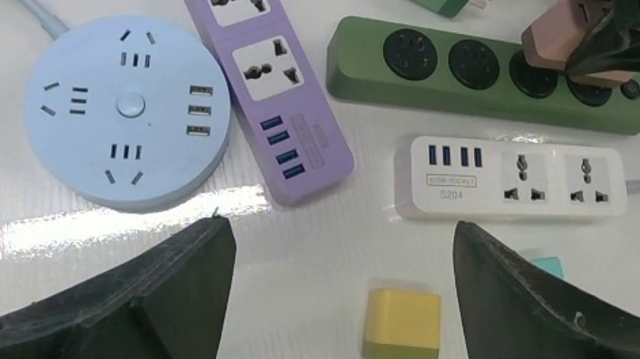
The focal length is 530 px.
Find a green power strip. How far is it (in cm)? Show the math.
Pixel: (389, 63)
Endpoints: (491, 115), (503, 43)
Apparent size = sqrt((503 - 491)**2 + (115 - 43)**2) = 73 px
Actual size ~ 5.0 cm
Distance = focal length * actual size / apparent size = 530 * 5.0 / 73 = 36.3 cm
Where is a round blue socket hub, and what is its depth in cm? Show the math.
Pixel: (127, 110)
Endpoints: (25, 114), (230, 114)
Apparent size = 230 - 25 = 205 px
Actual size ~ 10.6 cm
Distance = focal length * actual size / apparent size = 530 * 10.6 / 205 = 27.4 cm
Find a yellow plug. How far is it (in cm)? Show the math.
Pixel: (401, 328)
Endpoints: (365, 338), (439, 345)
Apparent size = sqrt((439 - 365)**2 + (345 - 338)**2) = 74 px
Actual size ~ 4.4 cm
Distance = focal length * actual size / apparent size = 530 * 4.4 / 74 = 31.5 cm
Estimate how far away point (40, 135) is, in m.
0.276
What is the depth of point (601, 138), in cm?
40.2
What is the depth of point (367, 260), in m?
0.337
